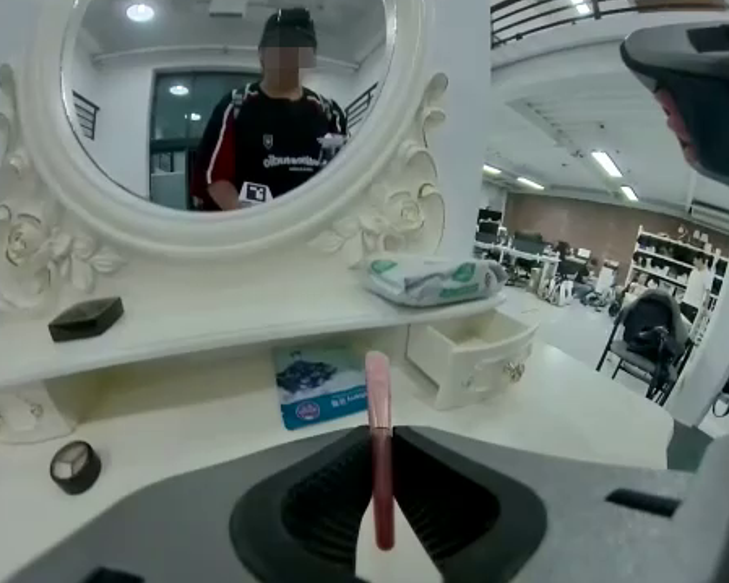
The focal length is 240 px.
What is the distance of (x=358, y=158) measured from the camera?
287mm

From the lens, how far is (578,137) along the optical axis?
248.5cm

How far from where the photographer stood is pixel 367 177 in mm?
305

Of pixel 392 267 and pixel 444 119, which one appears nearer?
pixel 392 267

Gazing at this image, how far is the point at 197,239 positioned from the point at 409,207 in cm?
27.5

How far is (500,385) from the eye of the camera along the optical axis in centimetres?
25.3

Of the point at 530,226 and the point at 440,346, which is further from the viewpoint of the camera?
the point at 530,226

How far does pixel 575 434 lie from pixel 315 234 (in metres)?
0.394

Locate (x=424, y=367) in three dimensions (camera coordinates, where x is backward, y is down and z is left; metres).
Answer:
(-0.281, 0.092, -0.072)

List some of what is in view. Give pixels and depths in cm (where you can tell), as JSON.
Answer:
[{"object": "pink stick", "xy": [375, 436]}, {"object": "drawer", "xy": [478, 354], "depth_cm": 22.3}]

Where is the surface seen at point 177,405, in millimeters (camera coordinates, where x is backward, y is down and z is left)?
(-220, 123, 210)

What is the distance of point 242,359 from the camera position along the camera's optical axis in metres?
0.310

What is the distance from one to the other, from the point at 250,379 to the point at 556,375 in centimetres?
42.3

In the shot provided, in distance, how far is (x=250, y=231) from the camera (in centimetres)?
27.0

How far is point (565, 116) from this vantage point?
2134 mm

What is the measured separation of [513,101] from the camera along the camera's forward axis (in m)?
2.212

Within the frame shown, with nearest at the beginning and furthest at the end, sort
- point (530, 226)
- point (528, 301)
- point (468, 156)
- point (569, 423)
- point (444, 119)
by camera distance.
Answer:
1. point (569, 423)
2. point (444, 119)
3. point (468, 156)
4. point (528, 301)
5. point (530, 226)

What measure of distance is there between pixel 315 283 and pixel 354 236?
0.085 metres
